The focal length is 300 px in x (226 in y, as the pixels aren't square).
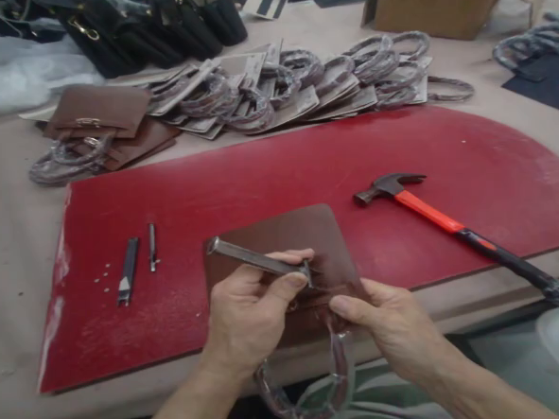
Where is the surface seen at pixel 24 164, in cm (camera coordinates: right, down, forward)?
(-49.3, -11.8, 59.4)

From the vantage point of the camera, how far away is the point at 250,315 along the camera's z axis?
25.5cm

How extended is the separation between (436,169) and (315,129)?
0.23 meters

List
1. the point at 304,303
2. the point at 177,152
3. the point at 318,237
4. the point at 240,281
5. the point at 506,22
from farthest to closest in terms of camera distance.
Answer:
the point at 506,22 → the point at 177,152 → the point at 318,237 → the point at 304,303 → the point at 240,281

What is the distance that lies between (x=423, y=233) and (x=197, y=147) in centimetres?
43.6

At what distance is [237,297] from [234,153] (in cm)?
34.5

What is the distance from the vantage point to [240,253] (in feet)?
0.84

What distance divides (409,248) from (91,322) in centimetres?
40.4

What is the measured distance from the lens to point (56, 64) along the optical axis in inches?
28.62

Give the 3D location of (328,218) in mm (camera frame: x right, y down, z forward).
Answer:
(58, 13, 354)

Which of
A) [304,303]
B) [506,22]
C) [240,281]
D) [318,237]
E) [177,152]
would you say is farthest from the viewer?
[506,22]

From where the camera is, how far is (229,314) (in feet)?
0.86

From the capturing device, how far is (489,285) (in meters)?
0.36

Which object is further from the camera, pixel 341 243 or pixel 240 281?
pixel 341 243

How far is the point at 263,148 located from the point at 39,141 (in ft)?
1.57

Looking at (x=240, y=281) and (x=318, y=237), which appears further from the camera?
(x=318, y=237)

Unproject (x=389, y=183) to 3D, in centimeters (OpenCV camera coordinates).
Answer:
(15.6, -4.8, 41.3)

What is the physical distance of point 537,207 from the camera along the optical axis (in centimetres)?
38.8

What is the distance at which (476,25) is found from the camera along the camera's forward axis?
62.0 centimetres

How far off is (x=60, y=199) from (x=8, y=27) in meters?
0.72

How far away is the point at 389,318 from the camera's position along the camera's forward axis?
267 mm

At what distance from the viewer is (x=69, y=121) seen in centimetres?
58.8
